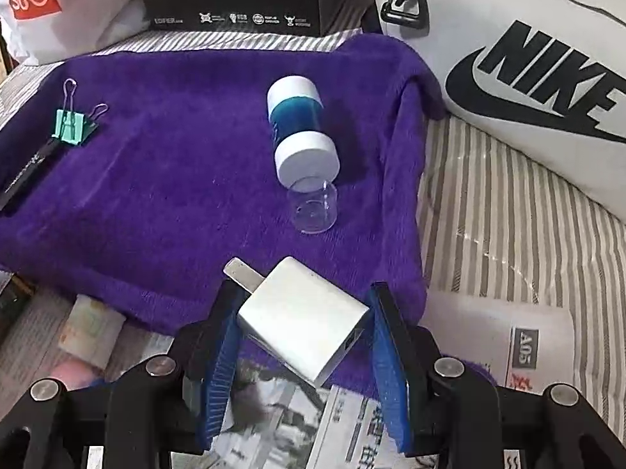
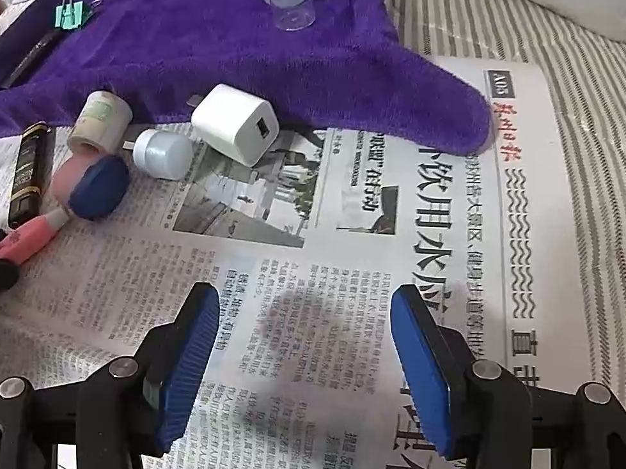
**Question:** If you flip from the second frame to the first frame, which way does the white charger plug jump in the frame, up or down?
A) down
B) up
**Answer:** A

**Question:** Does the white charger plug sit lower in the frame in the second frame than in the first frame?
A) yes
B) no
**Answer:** B

